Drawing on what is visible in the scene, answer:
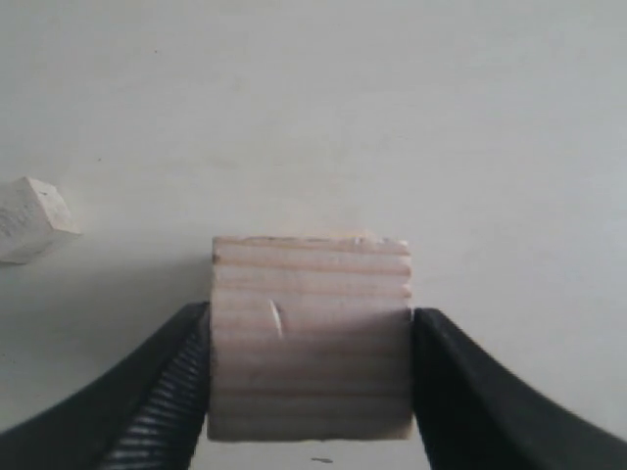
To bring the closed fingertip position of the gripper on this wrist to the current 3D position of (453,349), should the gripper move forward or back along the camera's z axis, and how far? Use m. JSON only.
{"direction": "back", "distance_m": 0.027}

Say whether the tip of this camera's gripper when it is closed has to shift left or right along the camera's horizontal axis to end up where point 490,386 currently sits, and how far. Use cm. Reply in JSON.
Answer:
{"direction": "right", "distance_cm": 2.8}

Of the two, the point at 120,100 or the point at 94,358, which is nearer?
the point at 94,358

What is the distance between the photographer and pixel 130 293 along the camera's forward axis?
1.074 feet

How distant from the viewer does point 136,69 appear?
34.9 centimetres

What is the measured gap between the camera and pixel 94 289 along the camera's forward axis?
32.7cm

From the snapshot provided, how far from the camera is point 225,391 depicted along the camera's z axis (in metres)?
0.11

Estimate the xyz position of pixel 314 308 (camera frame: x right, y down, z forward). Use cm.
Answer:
(0.1, 2.2, 11.0)

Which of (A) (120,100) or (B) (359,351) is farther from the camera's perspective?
(A) (120,100)

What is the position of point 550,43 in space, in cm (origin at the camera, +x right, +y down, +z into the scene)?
(17.9, -12.7, 36.5)

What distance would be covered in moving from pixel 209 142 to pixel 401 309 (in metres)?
0.26

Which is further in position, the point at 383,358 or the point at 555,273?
the point at 555,273

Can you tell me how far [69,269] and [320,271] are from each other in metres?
0.27

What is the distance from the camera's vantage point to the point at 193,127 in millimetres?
345

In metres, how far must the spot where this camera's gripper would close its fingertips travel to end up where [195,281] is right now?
0.23

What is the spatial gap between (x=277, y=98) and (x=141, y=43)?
106 mm

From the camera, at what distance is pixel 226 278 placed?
4.33 inches

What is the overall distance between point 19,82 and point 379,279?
33.9 cm

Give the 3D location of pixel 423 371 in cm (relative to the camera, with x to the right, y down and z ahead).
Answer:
(2.4, 3.4, 10.4)

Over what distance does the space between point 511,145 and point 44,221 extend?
31.7cm

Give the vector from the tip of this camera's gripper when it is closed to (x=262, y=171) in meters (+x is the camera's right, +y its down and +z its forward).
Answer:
(-0.037, -0.061, 0.223)

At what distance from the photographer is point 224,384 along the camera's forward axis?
10.6 cm

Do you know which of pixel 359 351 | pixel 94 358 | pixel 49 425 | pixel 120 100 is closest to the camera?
pixel 49 425

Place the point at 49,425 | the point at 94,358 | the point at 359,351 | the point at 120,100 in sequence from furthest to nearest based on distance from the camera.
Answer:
the point at 120,100, the point at 94,358, the point at 359,351, the point at 49,425

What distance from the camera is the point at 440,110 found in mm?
354

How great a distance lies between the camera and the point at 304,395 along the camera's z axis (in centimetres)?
8.6

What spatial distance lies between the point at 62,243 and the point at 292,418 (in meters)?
0.30
